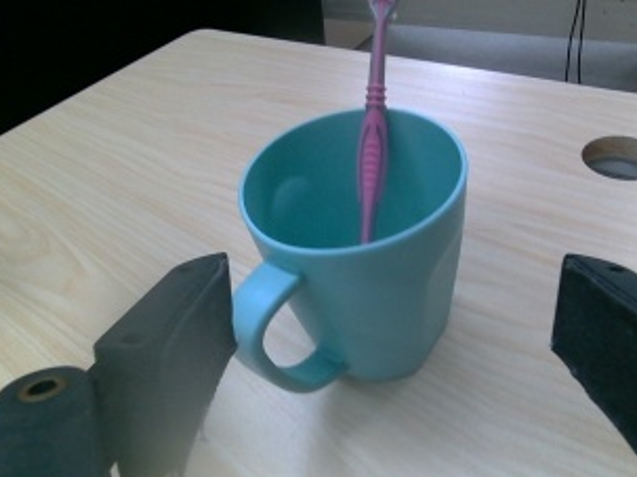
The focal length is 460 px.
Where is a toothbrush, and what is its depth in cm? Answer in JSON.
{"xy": [373, 137], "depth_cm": 19.4}
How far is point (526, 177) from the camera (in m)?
0.304
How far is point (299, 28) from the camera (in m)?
1.360
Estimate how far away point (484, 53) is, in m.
1.583
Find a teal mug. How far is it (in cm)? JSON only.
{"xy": [366, 293], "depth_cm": 15.9}
